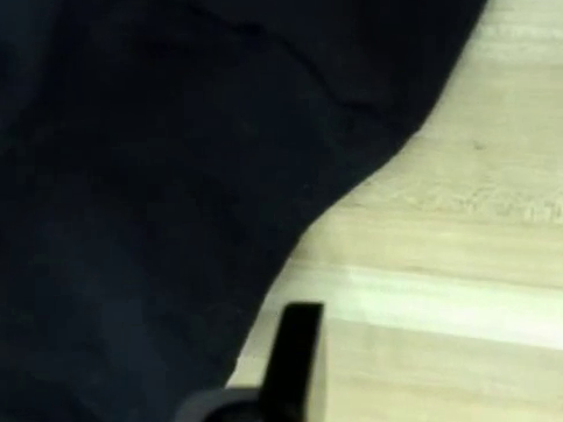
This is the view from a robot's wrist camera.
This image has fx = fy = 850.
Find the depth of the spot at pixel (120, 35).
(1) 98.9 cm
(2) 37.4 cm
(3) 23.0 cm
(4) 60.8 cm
3

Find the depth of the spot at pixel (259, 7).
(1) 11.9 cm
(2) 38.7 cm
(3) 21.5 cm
3

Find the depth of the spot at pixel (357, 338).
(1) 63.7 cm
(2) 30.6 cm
2

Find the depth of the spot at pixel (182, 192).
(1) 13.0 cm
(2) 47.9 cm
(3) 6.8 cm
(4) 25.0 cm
4

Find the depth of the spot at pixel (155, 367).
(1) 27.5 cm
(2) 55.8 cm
1

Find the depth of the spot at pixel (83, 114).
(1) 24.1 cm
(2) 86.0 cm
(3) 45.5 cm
1

